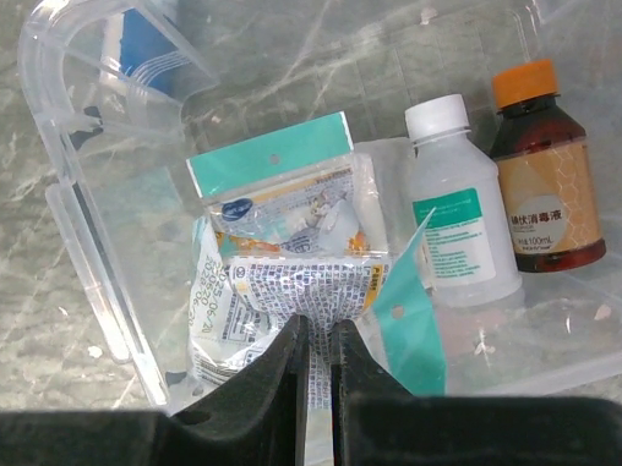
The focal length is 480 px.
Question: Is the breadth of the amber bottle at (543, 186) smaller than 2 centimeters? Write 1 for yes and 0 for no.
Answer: 0

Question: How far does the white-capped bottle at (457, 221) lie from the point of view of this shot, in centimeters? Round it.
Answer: Looks like 22 centimeters.

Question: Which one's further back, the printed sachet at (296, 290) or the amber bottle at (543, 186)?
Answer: It would be the amber bottle.

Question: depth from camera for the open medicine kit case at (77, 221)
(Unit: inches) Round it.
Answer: Approximately 6 inches.

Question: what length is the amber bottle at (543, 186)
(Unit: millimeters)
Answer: I'd guess 98 millimeters.

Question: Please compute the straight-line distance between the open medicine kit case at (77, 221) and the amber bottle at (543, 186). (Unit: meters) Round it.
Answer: 0.19 meters

